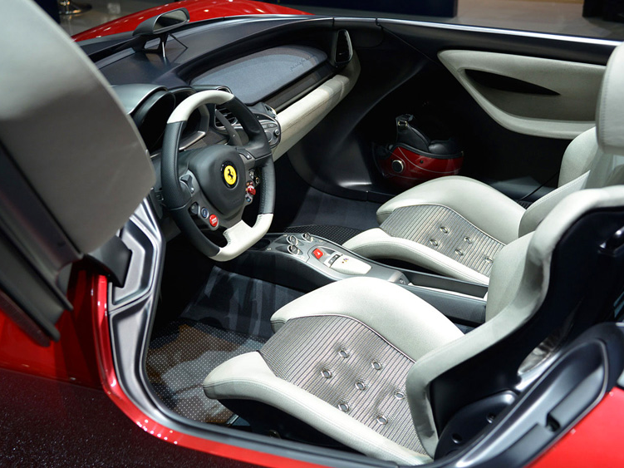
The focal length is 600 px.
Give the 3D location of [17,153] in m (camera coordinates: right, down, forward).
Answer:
(-0.32, -0.09, 0.65)

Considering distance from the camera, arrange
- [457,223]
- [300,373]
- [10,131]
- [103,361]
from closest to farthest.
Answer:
[10,131] < [103,361] < [300,373] < [457,223]

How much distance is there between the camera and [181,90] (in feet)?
4.80

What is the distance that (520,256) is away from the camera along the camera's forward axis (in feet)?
3.58

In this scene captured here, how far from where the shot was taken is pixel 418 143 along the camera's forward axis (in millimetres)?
2316

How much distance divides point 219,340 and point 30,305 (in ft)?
3.80

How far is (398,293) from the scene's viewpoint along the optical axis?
4.67 feet

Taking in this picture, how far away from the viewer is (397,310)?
4.58 ft

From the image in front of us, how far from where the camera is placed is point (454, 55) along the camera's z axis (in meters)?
2.08

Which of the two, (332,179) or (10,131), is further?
(332,179)

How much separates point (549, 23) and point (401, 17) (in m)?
1.44

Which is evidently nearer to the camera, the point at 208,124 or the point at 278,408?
the point at 278,408

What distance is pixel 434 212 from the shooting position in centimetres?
200

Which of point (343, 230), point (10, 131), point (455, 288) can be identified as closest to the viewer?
point (10, 131)

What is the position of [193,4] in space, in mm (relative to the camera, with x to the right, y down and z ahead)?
(-501, -966, 2503)

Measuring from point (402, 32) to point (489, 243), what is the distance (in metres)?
0.83

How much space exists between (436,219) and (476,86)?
55 cm

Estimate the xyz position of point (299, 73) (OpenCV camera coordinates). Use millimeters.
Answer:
(-43, -554, 2056)

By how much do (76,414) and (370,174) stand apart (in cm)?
174

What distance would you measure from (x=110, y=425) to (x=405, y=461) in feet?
1.68

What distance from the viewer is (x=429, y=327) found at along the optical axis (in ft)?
4.39

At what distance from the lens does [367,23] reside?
2165 millimetres
